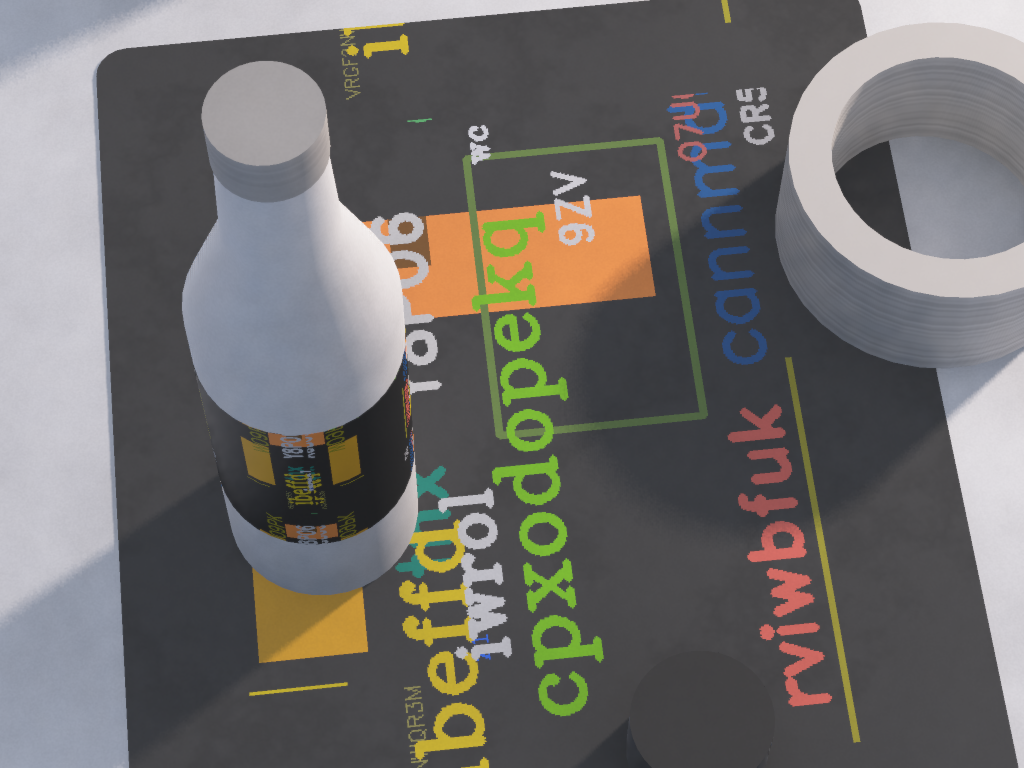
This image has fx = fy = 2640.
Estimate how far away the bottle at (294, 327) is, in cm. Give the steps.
Physical size ≈ 5.8 cm
Endpoints: (190, 351), (402, 304)
Apparent size = √((402 - 190)² + (351 - 304)²) = 217 px
Distance from the camera = focal length × physical size / apparent size = 2640 × 5.8 / 217 = 70.6 cm
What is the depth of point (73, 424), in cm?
85.7
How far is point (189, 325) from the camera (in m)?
0.712
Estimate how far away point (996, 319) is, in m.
0.839
